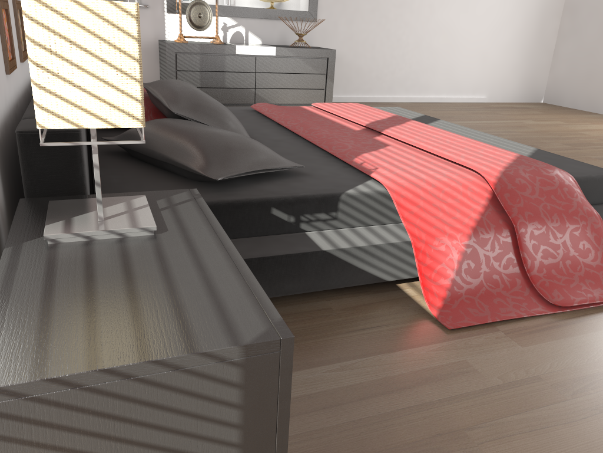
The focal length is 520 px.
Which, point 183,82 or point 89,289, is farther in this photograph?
point 183,82

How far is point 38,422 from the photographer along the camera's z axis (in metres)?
0.63

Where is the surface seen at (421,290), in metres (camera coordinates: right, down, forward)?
(0.38, 0.20, 1.65)

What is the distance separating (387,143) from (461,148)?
1.09 ft

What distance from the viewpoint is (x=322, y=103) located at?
335 cm

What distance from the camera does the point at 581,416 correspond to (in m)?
1.23

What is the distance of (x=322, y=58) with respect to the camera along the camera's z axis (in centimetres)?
532

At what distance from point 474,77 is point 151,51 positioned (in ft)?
13.2

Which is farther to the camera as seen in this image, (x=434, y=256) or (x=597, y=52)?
(x=597, y=52)

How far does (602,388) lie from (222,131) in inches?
54.8

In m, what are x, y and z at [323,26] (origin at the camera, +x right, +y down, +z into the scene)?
(0.24, -2.20, 5.76)

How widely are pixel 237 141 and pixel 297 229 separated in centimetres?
37

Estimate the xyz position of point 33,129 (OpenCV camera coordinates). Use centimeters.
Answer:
(-61, -22, 120)

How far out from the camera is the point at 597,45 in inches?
253

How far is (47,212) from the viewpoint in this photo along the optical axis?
3.46 feet

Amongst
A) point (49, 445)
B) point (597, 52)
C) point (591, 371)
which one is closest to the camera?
point (49, 445)

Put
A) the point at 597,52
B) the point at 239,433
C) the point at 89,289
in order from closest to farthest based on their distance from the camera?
the point at 239,433 < the point at 89,289 < the point at 597,52

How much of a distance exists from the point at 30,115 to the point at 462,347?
131 centimetres

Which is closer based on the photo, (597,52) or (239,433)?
(239,433)

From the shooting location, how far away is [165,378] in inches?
26.4

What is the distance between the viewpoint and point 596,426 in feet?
3.95

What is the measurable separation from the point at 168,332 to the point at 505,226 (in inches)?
56.3

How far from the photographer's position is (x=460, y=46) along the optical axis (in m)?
6.48
